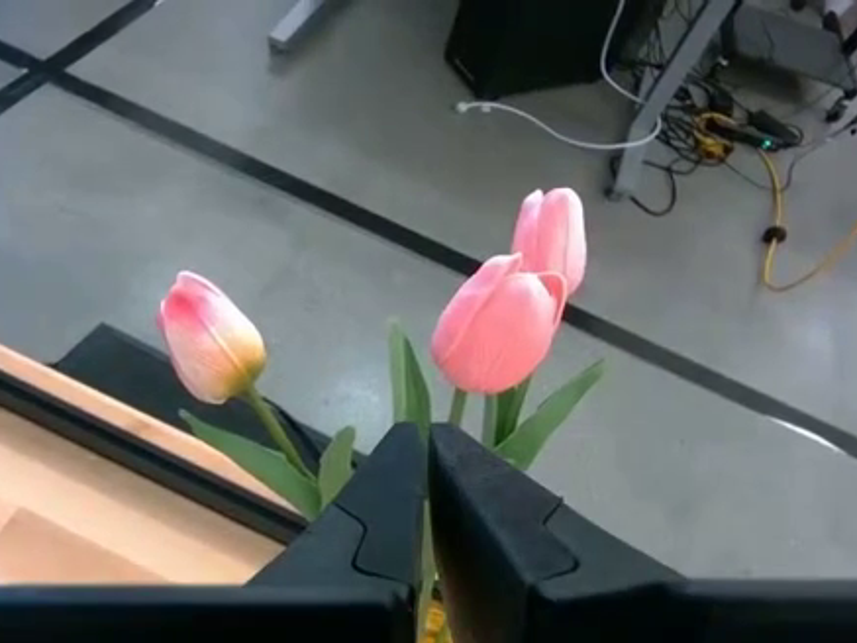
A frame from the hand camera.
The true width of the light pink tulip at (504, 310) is 3 centimetres.
